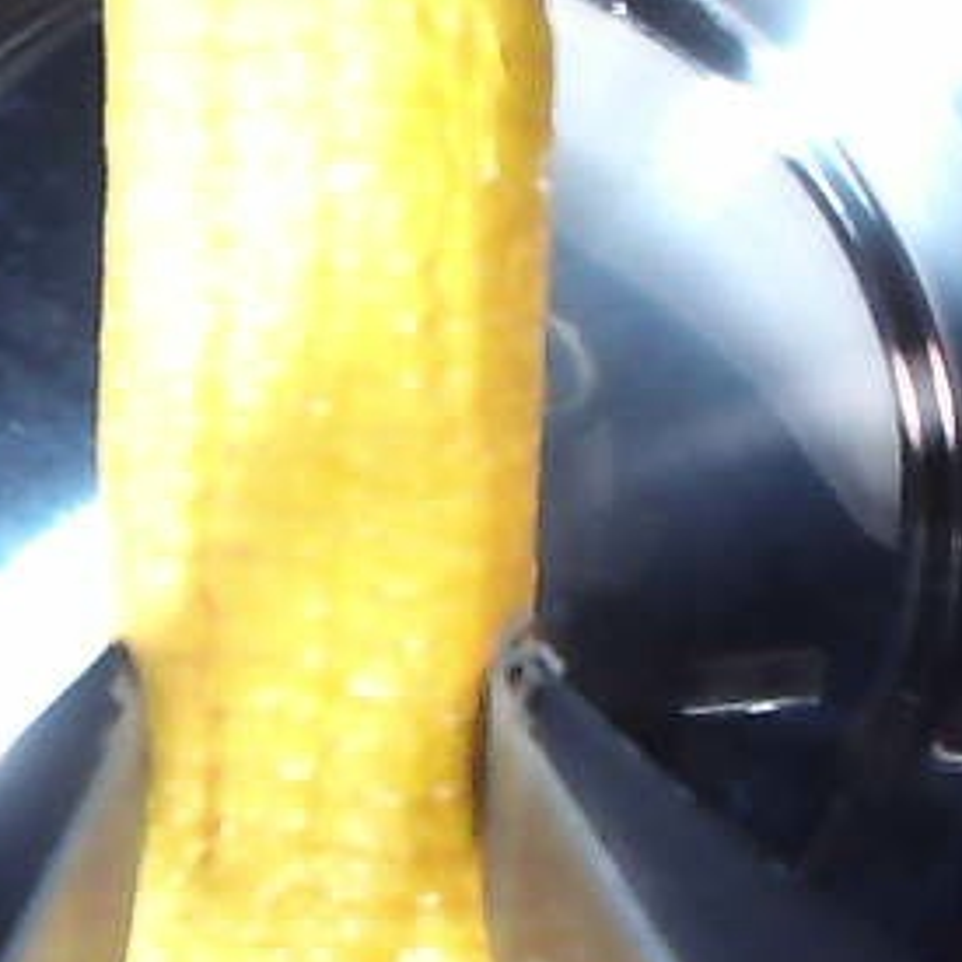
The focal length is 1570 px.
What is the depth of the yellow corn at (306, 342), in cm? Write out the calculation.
Real size ≈ 3.7 cm
Edge pixels: (103, 341), (543, 344)
Size in the image = sqrt((543 - 103)^2 + (344 - 341)^2) = 440 px
Depth = focal length * real size / size in the image = 1570 * 3.7 / 440 = 13.2 cm
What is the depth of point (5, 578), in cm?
19.4
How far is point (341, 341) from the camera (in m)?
0.125
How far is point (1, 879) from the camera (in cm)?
9.3
